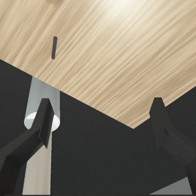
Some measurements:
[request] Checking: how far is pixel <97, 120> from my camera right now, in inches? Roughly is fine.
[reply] 79
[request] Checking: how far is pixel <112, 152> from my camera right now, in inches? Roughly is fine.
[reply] 103
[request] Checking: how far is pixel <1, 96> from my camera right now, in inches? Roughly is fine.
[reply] 61
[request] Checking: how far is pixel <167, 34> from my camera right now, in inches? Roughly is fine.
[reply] 14
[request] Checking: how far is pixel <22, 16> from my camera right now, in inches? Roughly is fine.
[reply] 11
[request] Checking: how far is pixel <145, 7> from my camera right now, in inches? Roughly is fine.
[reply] 12
